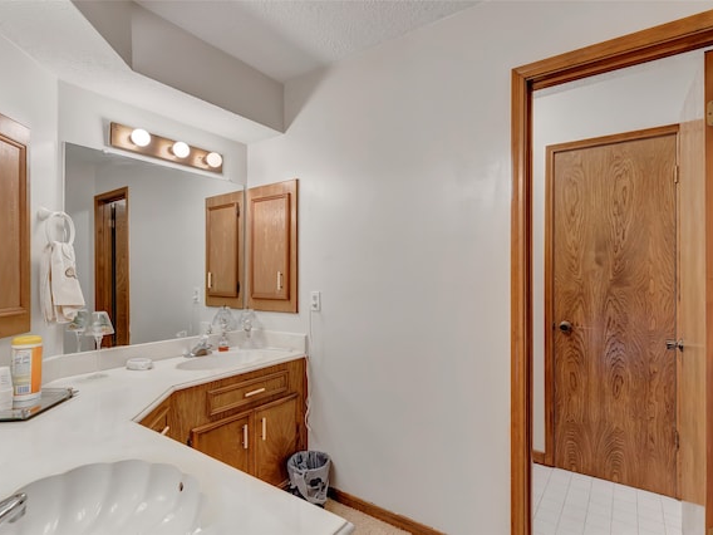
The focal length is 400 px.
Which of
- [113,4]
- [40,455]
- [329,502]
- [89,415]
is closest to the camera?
[40,455]

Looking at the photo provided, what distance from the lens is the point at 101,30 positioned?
1508 millimetres

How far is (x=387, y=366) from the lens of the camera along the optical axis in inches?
83.3

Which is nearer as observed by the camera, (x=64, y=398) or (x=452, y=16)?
(x=64, y=398)

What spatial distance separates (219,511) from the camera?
28.9 inches

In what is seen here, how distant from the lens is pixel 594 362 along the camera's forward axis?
2.59 m

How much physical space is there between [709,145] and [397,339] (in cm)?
146

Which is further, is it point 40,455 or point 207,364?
point 207,364

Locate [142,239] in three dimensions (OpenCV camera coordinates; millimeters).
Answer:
(-1219, -160, 2234)

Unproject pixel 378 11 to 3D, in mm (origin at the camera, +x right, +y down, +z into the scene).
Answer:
(101, -1192, 1872)

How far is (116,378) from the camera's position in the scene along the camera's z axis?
1796 millimetres

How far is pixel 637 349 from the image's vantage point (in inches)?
97.2

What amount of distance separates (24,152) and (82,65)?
0.45 metres

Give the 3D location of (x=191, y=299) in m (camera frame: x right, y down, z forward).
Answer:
(-1.04, 0.20, 2.49)

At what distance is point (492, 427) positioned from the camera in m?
1.80

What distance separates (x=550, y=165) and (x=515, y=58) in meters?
1.19

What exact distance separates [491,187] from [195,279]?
1.84m

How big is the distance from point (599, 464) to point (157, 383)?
8.68 ft

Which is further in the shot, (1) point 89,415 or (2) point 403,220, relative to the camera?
(2) point 403,220

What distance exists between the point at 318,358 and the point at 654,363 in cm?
199

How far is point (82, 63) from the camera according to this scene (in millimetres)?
1653

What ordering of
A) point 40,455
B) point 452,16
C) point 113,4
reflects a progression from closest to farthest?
point 40,455, point 113,4, point 452,16

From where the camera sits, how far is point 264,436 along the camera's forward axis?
215 cm
